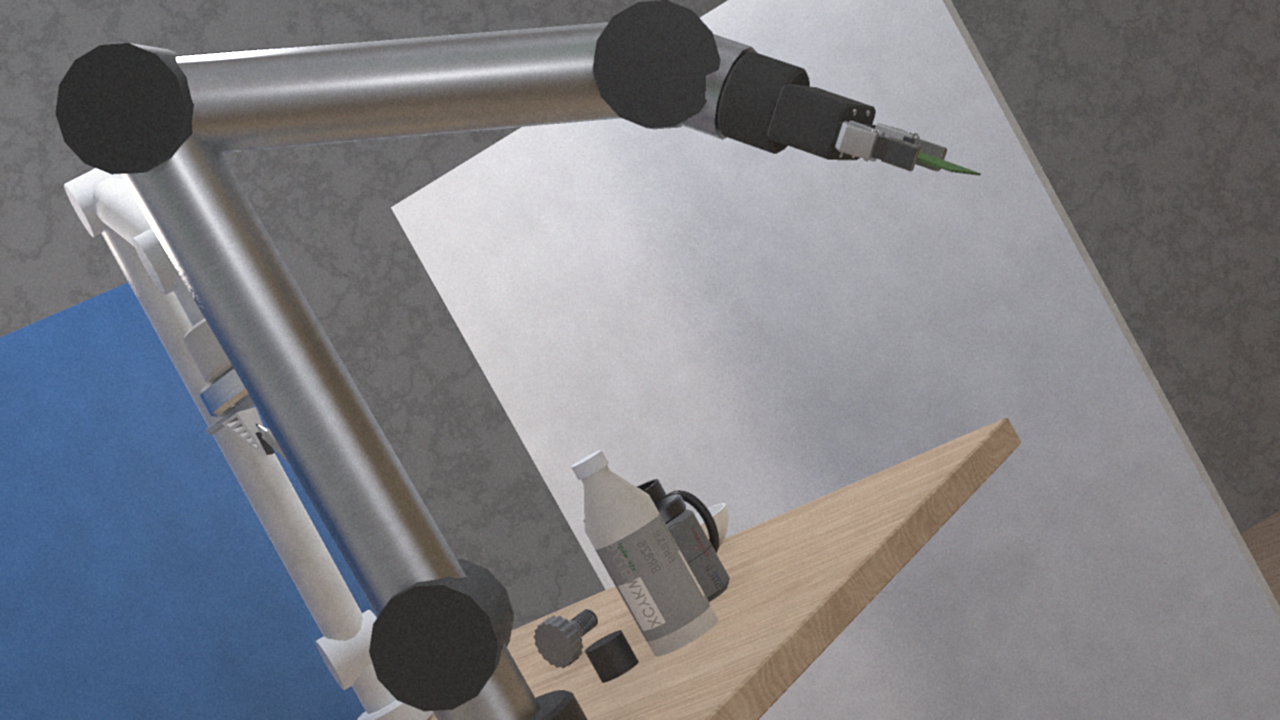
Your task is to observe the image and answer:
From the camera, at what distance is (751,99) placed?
169.8cm

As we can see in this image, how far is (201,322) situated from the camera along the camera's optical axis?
1.870m

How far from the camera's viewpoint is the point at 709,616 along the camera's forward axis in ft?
6.173

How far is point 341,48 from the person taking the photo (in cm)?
171.4

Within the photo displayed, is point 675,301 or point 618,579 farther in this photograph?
point 675,301

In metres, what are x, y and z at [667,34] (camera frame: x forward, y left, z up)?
(1.708, -0.021, 0.253)

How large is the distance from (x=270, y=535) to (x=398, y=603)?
0.508 meters

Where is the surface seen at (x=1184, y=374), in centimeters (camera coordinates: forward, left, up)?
(475.8, -118.0, -3.1)

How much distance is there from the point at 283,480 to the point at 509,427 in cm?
238.2

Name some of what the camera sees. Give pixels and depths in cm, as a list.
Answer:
- cylinder (611, 656): 189.0 cm
- bottle (642, 559): 186.3 cm

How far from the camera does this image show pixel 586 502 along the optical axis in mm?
1881

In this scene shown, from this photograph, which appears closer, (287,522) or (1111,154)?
(287,522)

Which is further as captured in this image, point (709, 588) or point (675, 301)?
point (675, 301)

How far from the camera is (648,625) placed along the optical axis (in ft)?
6.151

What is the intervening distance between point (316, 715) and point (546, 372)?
53.2cm

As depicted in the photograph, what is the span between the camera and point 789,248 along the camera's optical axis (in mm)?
2513

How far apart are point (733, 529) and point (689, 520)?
2.228 ft

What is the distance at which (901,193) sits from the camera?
2.424 m
